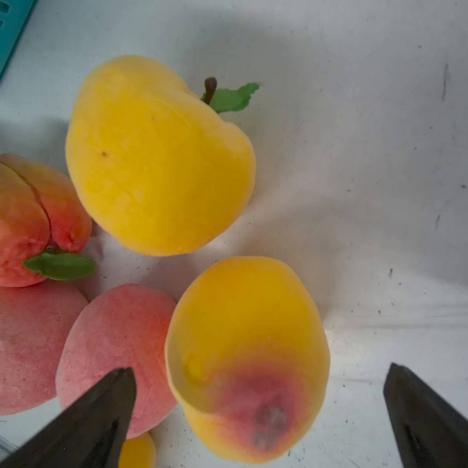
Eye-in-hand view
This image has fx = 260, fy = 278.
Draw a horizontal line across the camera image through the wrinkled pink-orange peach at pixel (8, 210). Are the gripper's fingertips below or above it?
The gripper's fingertips appear below the wrinkled pink-orange peach at pixel (8, 210) in the camera image.
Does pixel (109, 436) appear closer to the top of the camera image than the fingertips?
No.
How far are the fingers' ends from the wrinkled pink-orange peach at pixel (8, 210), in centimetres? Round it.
15 cm in a straight line.
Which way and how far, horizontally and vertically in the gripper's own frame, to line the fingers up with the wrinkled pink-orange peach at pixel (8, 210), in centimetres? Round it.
Move the gripper 13 cm left and 4 cm up.
